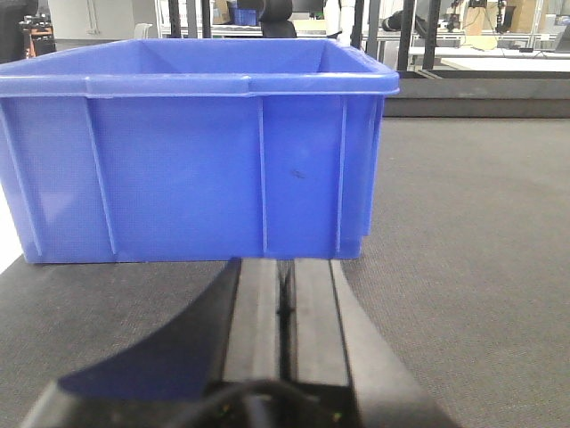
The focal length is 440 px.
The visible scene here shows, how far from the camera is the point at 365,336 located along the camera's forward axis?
0.083 metres

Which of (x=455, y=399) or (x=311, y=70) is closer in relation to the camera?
(x=455, y=399)

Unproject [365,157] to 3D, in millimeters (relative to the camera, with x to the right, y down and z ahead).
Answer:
(77, -31, 373)

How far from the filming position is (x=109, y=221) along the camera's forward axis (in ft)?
1.273

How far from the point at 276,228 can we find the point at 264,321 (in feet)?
1.017

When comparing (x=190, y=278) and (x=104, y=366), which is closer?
(x=104, y=366)

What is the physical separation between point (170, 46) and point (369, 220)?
0.504m

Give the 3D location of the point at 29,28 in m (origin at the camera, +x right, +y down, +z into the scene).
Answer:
(-0.712, -0.483, 1.289)

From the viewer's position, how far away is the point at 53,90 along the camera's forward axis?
32.7 centimetres

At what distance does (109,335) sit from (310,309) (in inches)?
10.59

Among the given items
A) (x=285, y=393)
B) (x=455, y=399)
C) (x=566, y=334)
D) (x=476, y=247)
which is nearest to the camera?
(x=285, y=393)

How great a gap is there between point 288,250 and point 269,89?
0.153 metres

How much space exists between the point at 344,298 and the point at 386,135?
76.2 centimetres

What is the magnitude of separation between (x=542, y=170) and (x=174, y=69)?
607 millimetres

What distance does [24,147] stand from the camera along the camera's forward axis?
1.176 ft

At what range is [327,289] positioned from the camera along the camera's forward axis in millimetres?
98

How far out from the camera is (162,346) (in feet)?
0.250

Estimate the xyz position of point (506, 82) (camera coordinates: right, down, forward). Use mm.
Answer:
(489, -236, 936)

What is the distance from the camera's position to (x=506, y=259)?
0.414 meters

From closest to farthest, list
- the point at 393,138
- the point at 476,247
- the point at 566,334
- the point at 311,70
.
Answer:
the point at 566,334, the point at 476,247, the point at 311,70, the point at 393,138

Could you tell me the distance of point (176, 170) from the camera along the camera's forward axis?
1.212 ft

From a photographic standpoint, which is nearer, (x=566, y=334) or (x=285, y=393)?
(x=285, y=393)

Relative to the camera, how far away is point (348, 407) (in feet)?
0.214
